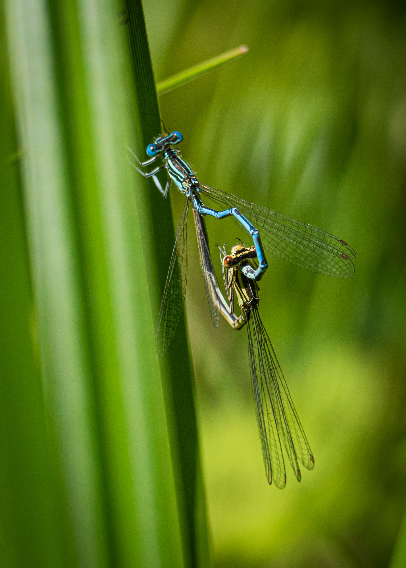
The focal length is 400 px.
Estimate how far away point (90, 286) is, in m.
0.025
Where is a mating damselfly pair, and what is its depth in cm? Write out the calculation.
Position in the image: (244, 287)
Edge pixels: (176, 131), (298, 477)
Apparent size = sqrt((298 - 176)^2 + (477 - 131)^2) = 367 px
Actual size: about 4.5 cm
Distance from the camera = focal length * actual size / apparent size = 400 * 4.5 / 367 = 4.9 cm
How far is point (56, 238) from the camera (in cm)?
2.4
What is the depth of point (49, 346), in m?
0.024
